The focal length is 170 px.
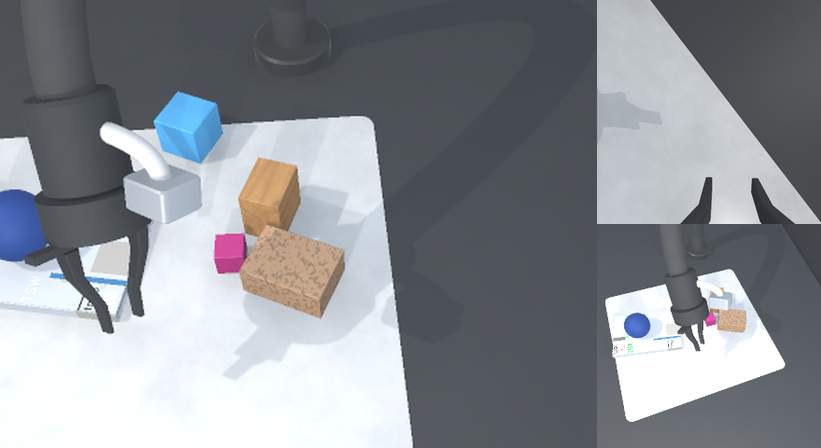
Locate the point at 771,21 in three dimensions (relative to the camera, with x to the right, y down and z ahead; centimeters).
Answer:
(10.8, -15.6, 28.5)

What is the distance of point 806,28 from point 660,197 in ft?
1.226

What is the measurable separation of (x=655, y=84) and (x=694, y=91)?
4.5 cm

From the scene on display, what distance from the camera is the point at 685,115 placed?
19.7 cm

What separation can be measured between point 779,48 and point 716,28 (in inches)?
4.52

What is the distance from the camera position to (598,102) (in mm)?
170

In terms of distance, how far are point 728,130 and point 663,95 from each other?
3.49 inches

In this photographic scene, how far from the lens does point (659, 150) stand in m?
0.179

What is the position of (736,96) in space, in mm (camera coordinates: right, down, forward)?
(37, -21, 228)

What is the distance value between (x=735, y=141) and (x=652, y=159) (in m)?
0.100

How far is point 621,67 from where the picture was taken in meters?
0.184

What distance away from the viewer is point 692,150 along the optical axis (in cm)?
19.1

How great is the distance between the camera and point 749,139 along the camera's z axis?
0.220m

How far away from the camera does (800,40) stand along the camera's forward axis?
30.2 centimetres

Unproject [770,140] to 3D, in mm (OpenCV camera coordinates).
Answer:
(86, 40, 232)

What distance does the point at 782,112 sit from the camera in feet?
0.823

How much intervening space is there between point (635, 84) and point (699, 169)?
116mm

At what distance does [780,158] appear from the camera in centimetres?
23.2
